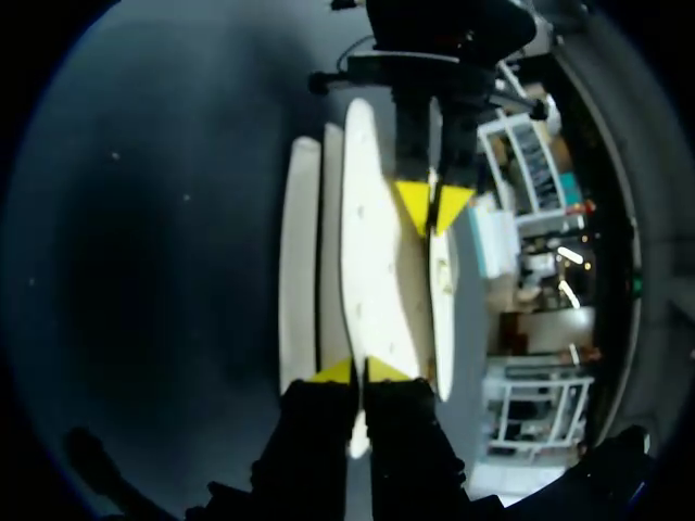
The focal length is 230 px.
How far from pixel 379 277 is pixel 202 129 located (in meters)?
0.141

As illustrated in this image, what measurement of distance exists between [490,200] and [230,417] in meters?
2.899

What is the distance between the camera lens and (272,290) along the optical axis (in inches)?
4.98

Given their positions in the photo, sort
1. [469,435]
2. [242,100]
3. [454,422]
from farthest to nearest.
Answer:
[469,435]
[454,422]
[242,100]

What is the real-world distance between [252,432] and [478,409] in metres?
0.543

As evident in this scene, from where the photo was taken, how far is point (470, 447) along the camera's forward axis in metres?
0.405

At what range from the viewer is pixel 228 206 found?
11.1 cm

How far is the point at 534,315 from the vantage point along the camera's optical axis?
11.731ft

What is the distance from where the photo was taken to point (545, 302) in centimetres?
342.2

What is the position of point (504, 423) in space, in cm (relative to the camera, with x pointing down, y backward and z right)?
(245.0, -254.3, 232.7)

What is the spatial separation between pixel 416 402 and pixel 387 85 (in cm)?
15.2

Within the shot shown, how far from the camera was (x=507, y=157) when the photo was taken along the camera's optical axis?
7.157ft

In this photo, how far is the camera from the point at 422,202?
5.40 inches

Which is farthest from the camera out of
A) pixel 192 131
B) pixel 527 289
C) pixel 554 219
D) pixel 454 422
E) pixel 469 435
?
pixel 527 289

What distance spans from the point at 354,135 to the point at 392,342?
0.406 feet

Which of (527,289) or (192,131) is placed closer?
(192,131)

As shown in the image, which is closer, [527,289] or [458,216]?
[458,216]

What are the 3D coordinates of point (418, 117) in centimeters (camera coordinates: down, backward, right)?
(-8.9, -11.0, 3.5)

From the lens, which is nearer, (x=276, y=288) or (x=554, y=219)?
(x=276, y=288)

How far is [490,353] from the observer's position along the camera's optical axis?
11.485 feet

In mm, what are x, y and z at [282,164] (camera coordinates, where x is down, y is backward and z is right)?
(-72, -140, -52)

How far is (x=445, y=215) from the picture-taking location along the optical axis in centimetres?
14.0

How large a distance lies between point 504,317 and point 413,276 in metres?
4.948
